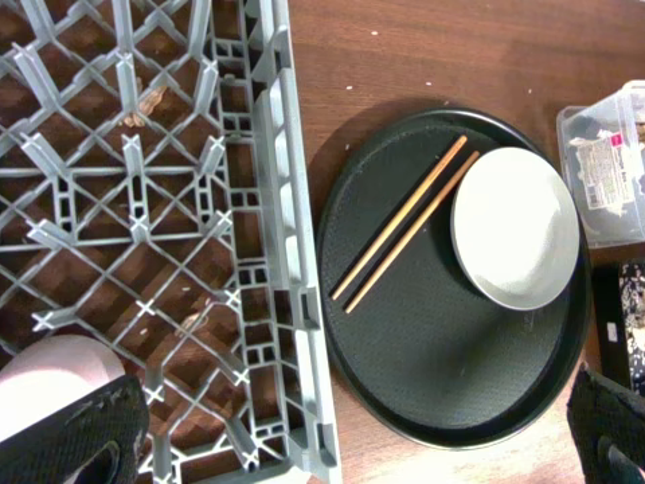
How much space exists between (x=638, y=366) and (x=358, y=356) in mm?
378

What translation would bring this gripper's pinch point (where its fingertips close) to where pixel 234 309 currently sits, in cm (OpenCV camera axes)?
(-8.1, 2.3, 28.0)

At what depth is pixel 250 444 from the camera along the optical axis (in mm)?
360

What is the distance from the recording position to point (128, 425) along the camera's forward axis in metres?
0.092

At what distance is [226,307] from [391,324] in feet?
0.538

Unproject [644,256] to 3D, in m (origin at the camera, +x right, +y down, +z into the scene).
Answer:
(0.463, 0.020, 0.585)

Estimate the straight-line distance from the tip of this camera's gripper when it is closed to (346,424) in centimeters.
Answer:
34.5

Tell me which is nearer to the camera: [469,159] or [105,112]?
[105,112]

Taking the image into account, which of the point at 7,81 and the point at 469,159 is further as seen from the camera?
the point at 469,159

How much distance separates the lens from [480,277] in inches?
18.71

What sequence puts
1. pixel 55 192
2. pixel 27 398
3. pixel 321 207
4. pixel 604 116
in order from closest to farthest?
1. pixel 27 398
2. pixel 55 192
3. pixel 321 207
4. pixel 604 116

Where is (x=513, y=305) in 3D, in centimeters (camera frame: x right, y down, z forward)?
(21.6, 7.2, 47.4)

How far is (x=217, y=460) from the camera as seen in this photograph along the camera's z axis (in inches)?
14.38

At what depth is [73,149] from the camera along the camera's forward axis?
1.139 feet

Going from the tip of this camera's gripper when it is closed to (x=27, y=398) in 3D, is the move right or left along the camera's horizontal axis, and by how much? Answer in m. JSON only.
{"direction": "left", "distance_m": 0.161}

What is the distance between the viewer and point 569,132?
0.536 metres

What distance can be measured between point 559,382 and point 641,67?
51.7 cm

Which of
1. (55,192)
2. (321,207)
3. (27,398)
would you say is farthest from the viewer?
(321,207)

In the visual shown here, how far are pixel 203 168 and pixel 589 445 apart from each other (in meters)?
0.332

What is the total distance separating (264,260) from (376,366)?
0.154 metres

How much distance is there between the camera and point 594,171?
1.655 ft

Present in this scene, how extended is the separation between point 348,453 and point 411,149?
0.313 metres

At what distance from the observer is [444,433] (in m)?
0.435

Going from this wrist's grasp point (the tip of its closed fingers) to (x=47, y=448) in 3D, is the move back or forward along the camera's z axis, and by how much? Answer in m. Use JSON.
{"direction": "back", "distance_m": 0.024}

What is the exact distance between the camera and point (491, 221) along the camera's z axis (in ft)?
1.611

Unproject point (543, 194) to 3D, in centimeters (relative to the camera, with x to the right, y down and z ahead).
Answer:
(27.2, -5.9, 51.4)

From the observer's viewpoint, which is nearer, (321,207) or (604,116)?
(321,207)
